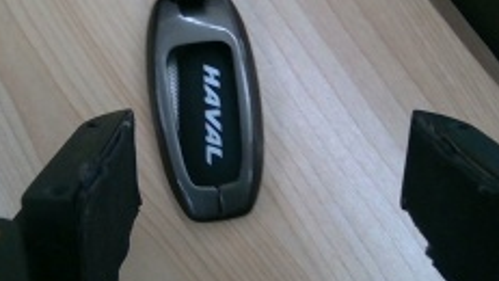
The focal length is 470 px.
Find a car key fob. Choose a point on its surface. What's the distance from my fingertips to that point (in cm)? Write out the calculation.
Where the fingertips would meet: at (267, 143), depth ≈ 11.2 cm
Car key fob: at (204, 89), depth ≈ 17.5 cm
Ahead = object depth − fingertip depth = 17.5 − 11.2 = 6.3 cm
Right of the fingertips ≈ -1.9 cm
Down from the fingertips ≈ -1.6 cm
Distance = √(ahead² + right² + down²) = √(6.3² + (-1.9)² + (-1.6)²) = 6.8 cm
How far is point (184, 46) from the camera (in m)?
0.18
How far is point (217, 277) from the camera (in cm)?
18.0
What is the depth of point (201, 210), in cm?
17.2
